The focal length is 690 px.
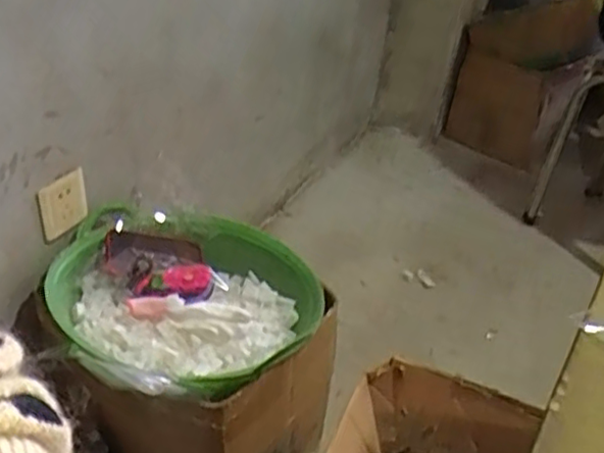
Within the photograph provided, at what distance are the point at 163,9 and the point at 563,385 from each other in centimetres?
103.5

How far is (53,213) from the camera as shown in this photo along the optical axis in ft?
3.34

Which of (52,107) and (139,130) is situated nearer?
(52,107)

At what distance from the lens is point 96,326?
971 millimetres

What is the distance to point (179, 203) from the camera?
1.13m

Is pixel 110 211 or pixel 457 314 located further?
pixel 457 314

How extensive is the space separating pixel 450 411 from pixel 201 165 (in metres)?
0.79

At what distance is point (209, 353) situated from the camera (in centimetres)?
93.9

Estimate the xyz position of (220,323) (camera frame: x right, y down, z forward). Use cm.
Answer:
(-11.2, 13.5, 95.5)

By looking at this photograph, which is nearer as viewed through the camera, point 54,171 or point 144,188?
point 54,171

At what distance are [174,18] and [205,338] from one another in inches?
24.81

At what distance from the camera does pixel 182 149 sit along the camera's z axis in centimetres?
145.9

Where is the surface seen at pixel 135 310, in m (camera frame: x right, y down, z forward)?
(-0.241, 0.122, 0.995)

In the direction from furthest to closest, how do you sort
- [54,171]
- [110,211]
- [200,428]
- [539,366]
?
1. [539,366]
2. [110,211]
3. [54,171]
4. [200,428]

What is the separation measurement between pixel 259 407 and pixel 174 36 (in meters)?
0.73

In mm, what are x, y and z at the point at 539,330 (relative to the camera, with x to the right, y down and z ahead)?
(500, 218, 1456)

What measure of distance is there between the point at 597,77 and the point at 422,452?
103.3 cm

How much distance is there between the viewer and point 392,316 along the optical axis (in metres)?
1.52

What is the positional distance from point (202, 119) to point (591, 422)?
45.92 inches

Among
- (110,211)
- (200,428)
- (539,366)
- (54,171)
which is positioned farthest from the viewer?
(539,366)

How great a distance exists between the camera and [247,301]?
3.562 feet

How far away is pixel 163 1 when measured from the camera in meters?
1.22

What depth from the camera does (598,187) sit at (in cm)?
203.4
